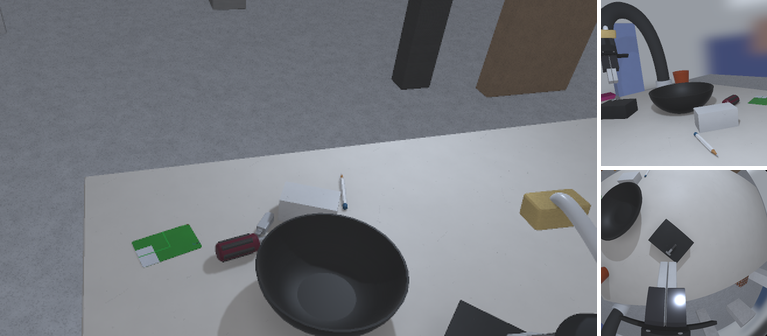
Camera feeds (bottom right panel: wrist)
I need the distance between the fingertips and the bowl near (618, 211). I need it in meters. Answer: About 0.268m
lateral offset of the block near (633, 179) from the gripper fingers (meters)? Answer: 0.134m to the left
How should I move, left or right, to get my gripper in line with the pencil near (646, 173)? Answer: Left
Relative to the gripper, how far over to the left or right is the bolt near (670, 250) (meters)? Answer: 0.001m to the right
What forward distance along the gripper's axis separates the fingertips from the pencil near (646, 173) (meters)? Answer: About 0.269m
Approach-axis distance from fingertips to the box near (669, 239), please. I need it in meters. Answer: About 0.074m
